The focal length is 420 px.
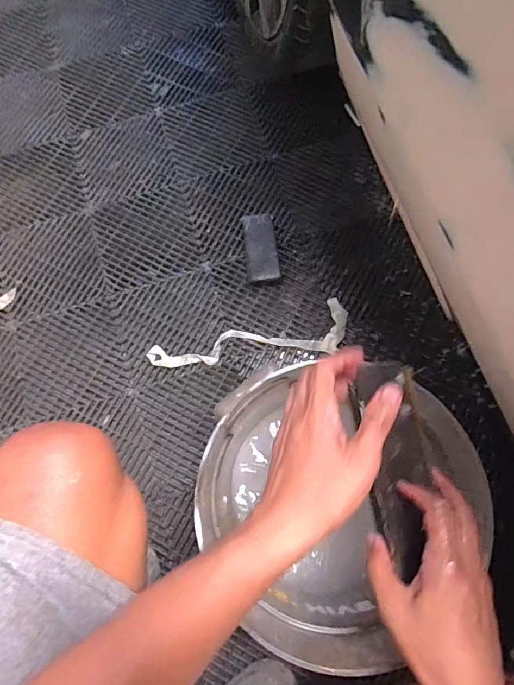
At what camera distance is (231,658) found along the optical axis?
679mm

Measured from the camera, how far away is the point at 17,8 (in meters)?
1.009

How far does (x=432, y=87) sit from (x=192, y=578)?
477 millimetres

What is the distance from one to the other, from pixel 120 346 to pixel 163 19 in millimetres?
813

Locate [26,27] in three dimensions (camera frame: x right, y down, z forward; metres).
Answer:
(-0.549, -0.749, 0.996)

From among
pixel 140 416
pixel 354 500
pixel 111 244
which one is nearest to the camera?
pixel 354 500

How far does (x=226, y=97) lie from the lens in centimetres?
94.7

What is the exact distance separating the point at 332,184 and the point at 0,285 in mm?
710

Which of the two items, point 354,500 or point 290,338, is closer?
point 354,500

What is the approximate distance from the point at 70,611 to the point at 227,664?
1.532ft

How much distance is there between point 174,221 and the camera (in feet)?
2.875

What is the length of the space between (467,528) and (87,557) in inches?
13.03

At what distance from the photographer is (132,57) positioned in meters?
0.977

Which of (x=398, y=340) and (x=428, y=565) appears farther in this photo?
(x=398, y=340)

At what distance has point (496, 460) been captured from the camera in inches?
29.03

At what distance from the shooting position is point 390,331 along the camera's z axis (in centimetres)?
80.5

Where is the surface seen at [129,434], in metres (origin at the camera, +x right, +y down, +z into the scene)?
(-0.235, 0.169, 0.770)

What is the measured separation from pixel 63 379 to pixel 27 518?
1.638 ft

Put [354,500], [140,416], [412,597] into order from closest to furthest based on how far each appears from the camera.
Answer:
1. [354,500]
2. [412,597]
3. [140,416]

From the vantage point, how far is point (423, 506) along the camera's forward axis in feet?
1.214

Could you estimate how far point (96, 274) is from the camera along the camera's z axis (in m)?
0.844

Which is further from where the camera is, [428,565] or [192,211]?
[192,211]

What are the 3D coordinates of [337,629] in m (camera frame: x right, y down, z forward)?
(0.093, 0.330, 0.482)
